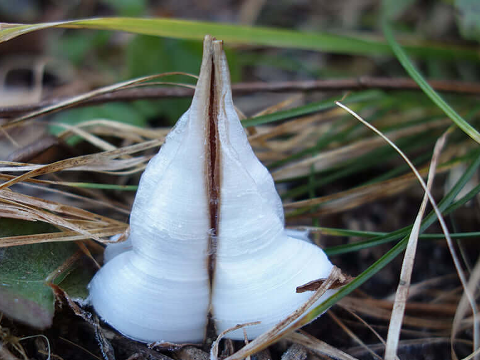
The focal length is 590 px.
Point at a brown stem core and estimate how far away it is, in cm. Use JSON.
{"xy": [211, 174], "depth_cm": 12.7}
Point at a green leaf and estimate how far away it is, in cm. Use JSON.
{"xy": [14, 272], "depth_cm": 13.4}
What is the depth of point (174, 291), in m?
0.129
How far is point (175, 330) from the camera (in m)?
0.131
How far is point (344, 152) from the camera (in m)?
0.177
